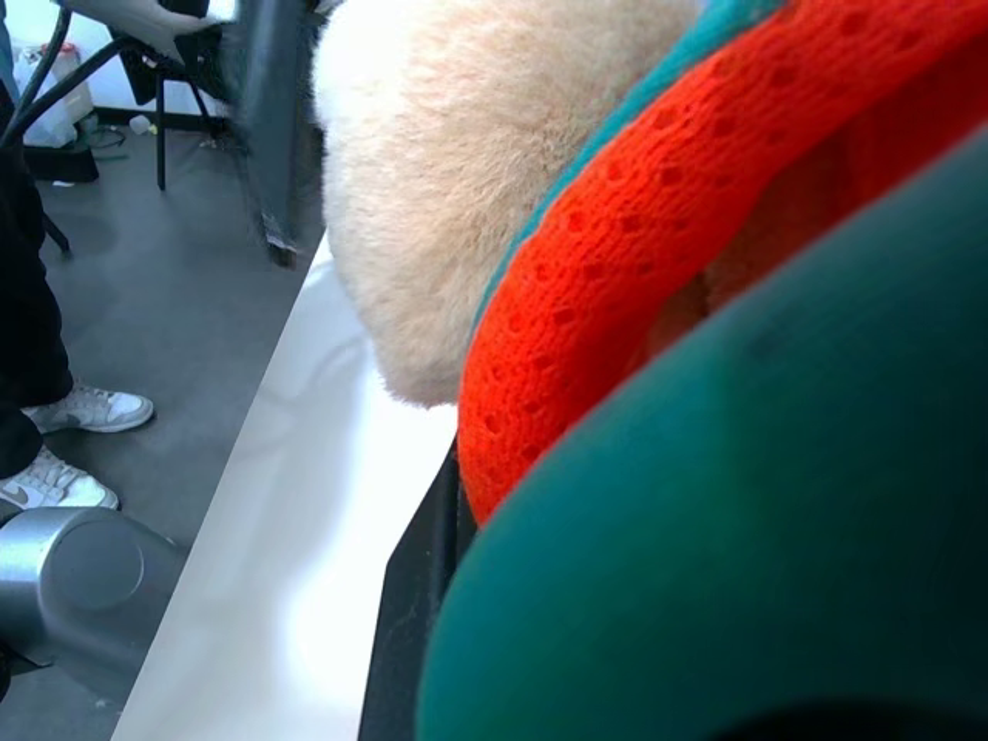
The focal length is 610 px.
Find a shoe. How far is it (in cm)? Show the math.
Pixel: (94, 409)
Opposite edges: (87, 386), (87, 429)
Apparent size = 429 - 386 = 43 px
Physical size ≈ 8.1 cm
Distance = focal length * physical size / apparent size = 610 * 8.1 / 43 = 114.9 cm
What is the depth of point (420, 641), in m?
0.07
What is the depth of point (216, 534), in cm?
32.3
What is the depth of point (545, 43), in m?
0.07
